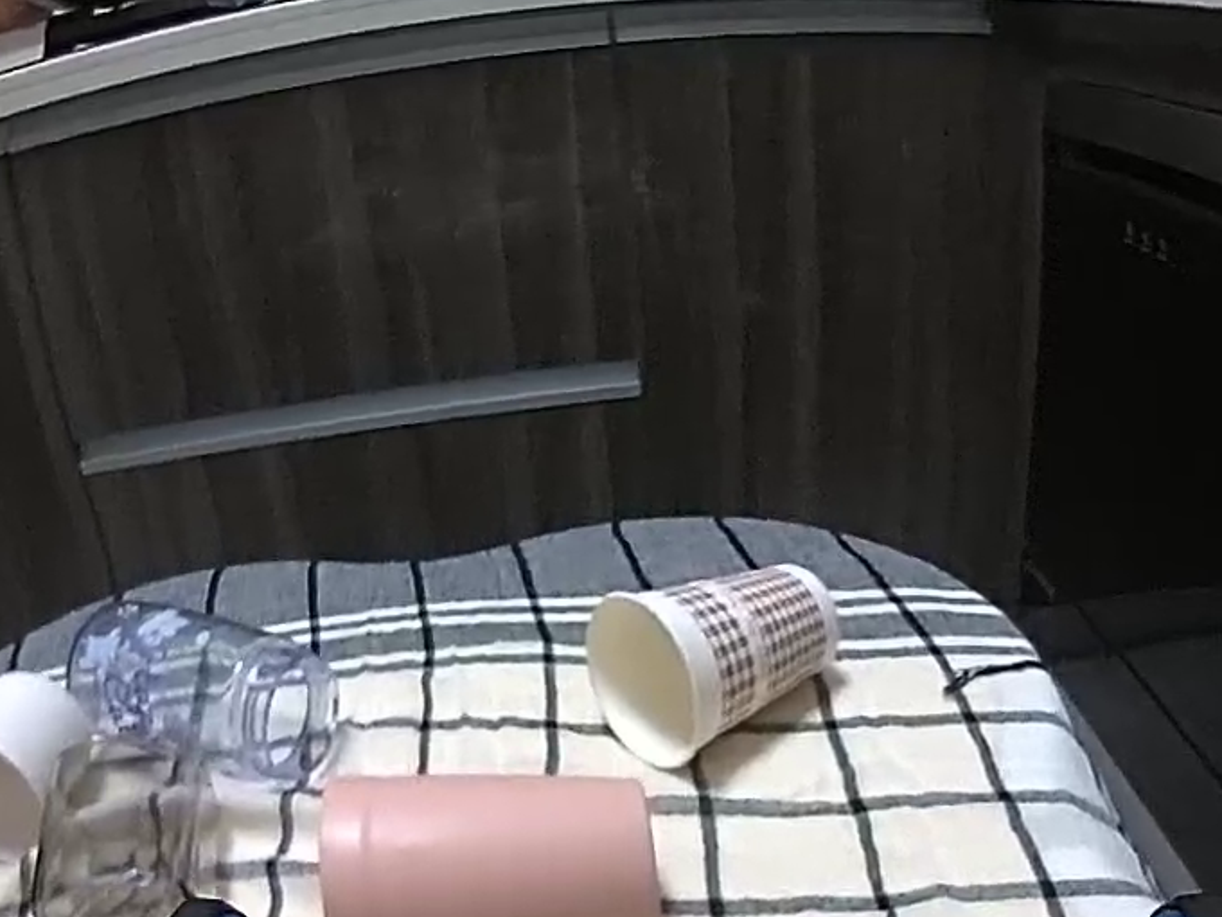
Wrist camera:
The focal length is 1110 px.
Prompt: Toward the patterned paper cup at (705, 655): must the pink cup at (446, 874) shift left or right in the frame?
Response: right

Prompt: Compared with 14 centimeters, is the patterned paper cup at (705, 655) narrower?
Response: yes

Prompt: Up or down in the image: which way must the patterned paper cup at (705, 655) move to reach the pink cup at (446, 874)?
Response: down

